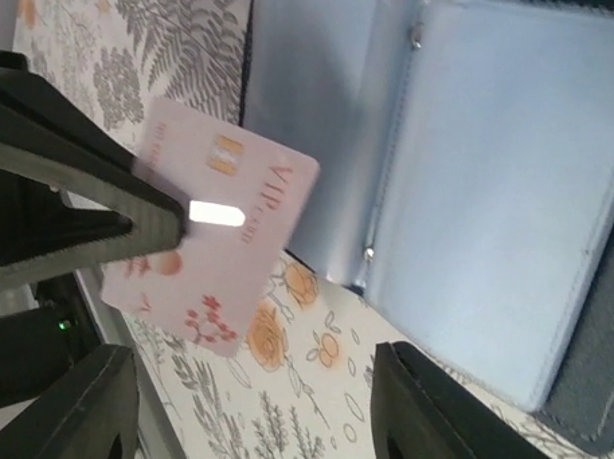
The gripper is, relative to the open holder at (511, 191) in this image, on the left.
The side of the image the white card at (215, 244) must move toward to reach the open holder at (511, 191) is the right.
